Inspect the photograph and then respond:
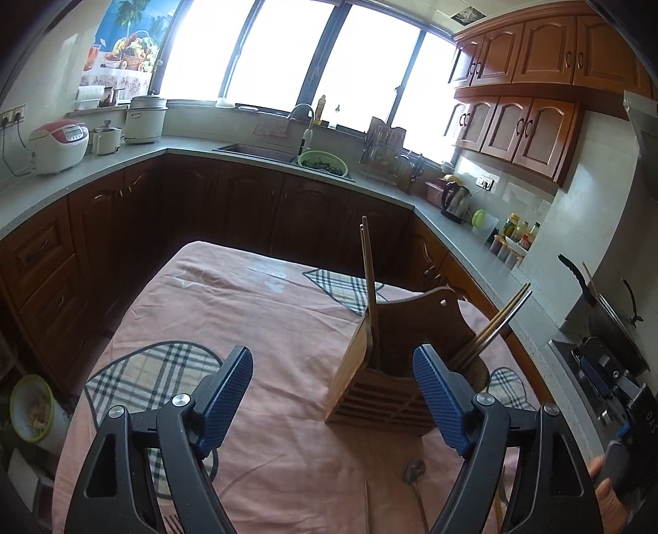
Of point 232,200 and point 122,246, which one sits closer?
point 122,246

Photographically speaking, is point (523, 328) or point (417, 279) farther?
point (417, 279)

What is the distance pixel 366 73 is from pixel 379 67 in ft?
0.371

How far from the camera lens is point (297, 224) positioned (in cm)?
134.0

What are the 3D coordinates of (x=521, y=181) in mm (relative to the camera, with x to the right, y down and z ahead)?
(1145, -600, 1132)

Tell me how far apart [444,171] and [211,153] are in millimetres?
1709

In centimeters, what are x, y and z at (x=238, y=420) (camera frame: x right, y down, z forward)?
(-10.1, 15.2, 23.5)

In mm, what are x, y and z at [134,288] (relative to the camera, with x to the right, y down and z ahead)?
(-1108, 44, 1122)

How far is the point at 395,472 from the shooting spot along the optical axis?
227 millimetres

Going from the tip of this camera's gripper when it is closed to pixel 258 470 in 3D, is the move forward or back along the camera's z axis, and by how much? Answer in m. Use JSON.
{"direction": "forward", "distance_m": 0.064}

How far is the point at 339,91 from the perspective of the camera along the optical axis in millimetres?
1452

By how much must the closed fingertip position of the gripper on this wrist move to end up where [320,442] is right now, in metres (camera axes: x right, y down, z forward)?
(-0.012, 0.145, 0.112)

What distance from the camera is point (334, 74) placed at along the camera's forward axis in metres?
1.372

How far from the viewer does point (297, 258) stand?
1462mm

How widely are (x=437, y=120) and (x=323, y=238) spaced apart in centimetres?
137.3

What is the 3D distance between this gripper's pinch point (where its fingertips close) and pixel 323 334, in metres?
0.264

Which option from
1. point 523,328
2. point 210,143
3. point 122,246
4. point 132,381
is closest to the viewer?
point 132,381

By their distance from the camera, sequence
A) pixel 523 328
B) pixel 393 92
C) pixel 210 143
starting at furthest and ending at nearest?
pixel 393 92, pixel 210 143, pixel 523 328

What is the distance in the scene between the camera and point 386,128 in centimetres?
143.0

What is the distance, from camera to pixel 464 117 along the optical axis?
1300mm

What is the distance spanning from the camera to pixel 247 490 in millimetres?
172

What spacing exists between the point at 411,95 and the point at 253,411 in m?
2.103

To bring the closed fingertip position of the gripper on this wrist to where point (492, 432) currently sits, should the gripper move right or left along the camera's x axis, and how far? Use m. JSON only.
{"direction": "right", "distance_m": 0.048}

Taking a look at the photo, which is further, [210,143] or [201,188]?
[210,143]

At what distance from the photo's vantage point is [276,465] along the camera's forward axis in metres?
0.205

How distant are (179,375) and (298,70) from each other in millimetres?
1926

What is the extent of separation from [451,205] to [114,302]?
1.986m
